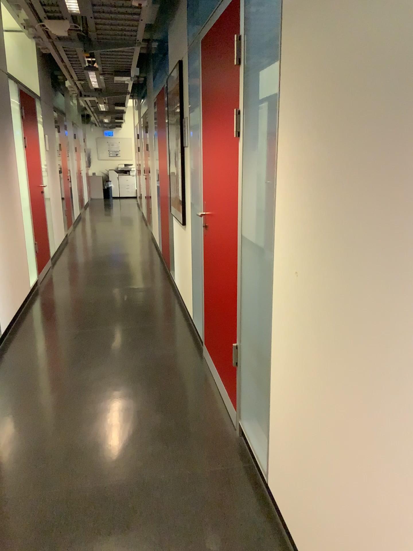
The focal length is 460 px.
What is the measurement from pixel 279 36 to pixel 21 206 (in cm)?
336

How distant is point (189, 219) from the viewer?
3.60 m

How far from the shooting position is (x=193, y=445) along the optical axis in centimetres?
232

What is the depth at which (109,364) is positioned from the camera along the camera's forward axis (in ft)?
10.6

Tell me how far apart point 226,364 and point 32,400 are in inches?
46.7

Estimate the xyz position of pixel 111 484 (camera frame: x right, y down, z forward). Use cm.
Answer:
(-42, 96, 205)

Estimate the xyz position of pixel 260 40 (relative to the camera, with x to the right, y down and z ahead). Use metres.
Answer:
(0.21, -0.88, 1.77)

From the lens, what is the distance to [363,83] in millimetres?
1020

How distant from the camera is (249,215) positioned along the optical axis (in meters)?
2.05

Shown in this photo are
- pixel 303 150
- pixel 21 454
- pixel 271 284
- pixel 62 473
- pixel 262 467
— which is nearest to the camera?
pixel 303 150

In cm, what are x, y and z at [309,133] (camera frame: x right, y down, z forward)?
(30, -39, 132)

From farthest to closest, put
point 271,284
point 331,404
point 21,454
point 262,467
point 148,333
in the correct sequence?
point 148,333 → point 21,454 → point 262,467 → point 271,284 → point 331,404

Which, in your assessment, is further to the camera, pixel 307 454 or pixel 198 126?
pixel 198 126

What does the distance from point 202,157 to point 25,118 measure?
2.68m

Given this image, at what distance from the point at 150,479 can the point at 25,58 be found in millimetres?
4208

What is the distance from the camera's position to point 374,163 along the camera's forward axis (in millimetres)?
990

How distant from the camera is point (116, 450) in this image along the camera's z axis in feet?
7.50

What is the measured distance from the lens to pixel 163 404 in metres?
2.70

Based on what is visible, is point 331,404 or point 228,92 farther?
point 228,92

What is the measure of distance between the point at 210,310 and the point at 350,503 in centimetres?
185

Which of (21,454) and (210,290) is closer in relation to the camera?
(21,454)

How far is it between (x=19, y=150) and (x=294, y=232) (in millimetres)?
3581

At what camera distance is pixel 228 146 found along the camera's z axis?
250 centimetres
